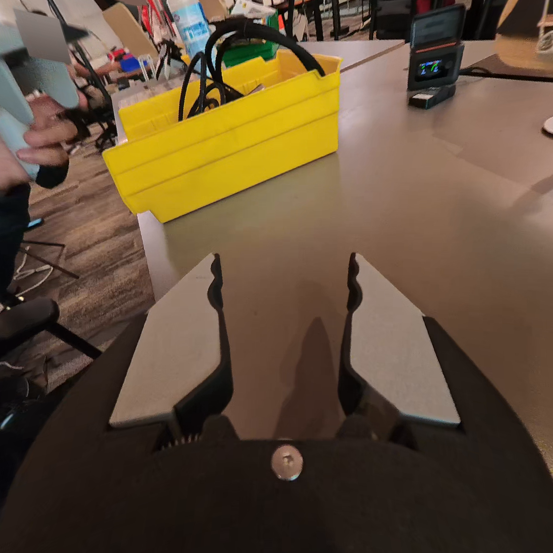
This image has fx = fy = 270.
Work out how far the bin located at (229,153) is from the camera's viewpoint. Give it in inches. Answer in a sentence.
The bin located at (229,153) sits about 12.8 in away.
Which sits closer to the camera, the lit screen located at (430,67) or the point at (206,502), in this frame? Answer in a sentence.
The point at (206,502) is the nearer one.
Camera-to-point at (81,413) range in inches? Answer in a sentence.
That's 2.5 in.
Can you tell how far the point at (552,336) is from the camera in inches? Answer in a sentence.
I'd estimate 6.0 in.
Could you estimate how far the point at (375,429) is from the camera in inches? Tell me briefly.
Depth: 2.6 in.
Depth to the point at (526,411), please. Give it in inches. Tell me briefly.
About 5.3 in from the camera.
